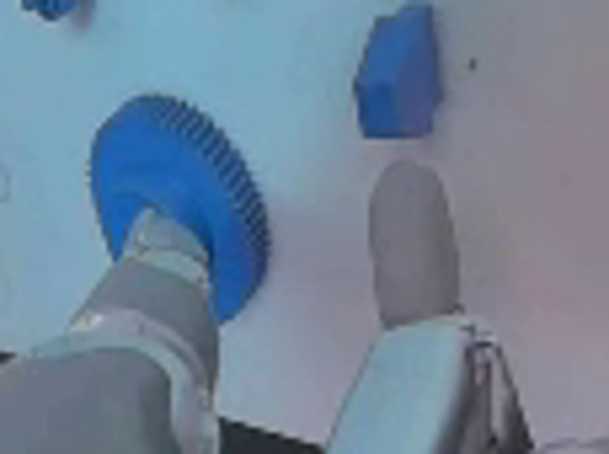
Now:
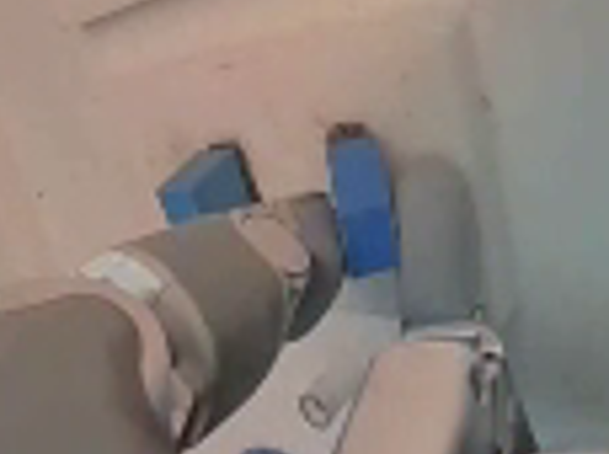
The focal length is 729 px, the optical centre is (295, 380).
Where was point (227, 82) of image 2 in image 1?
out of view
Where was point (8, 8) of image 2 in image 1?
out of view
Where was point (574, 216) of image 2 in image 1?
out of view
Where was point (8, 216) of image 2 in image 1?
out of view
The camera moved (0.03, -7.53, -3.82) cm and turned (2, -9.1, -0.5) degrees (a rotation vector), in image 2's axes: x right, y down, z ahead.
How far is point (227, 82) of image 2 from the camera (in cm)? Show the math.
Same point in image 1: out of view, so can't triangulate
Estimated depth ≈ 16.2 cm
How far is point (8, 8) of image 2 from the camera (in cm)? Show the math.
Same point in image 1: out of view, so can't triangulate
Estimated depth ≈ 19.8 cm
